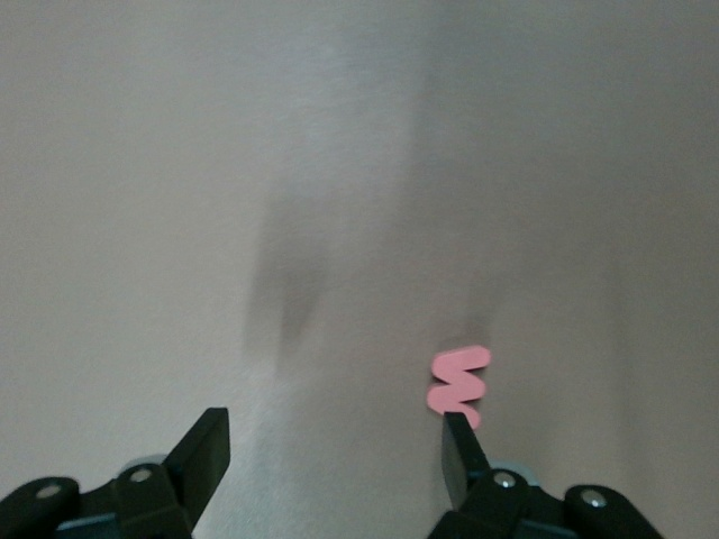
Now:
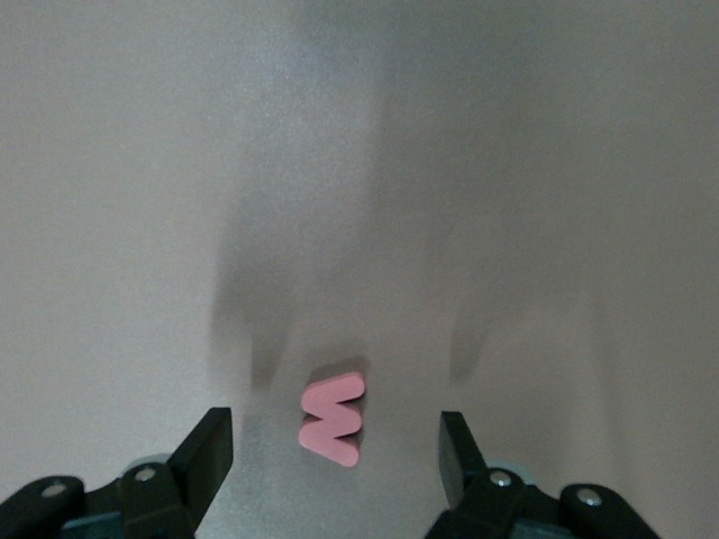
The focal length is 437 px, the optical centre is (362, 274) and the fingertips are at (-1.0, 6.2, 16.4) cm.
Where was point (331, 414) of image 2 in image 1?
[458, 380]
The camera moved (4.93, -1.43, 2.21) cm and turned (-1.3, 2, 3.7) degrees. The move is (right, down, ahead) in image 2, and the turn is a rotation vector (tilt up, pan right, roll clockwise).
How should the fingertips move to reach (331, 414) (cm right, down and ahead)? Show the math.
Match in image 1: (458, 380)
Lens distortion: small
With the camera's turn undone = (458, 380) rotated by (1.3, -2, -3.7) degrees = (448, 363)
Parallax in x = 448 - 331 = 117 px
Pixels from centre = 448 - 362 = 86 px
Depth = (focal length · move right - pixels from centre · move ahead) / parallax = (437 · 4.93 - 86 · 2.21) / 117 = (2154.41 - 190.06) / 117 = 1964.35 / 117 = 16.8 cm
Right of the camera = (x - centre x) · depth / focal length = (331 - 362) · 16.8 / 437 = -1.2 cm
Down from the camera = (y - centre y) · depth / focal length = (414 - 274) · 16.8 / 437 = 5.4 cm
From the fingertips = (right, down, depth) - fingertips = (-1.2, 5.4, 16.8) - (-1.0, 6.2, 16.4) = (-0.2, -0.8, 0.4) cm
Between the fingers? yes
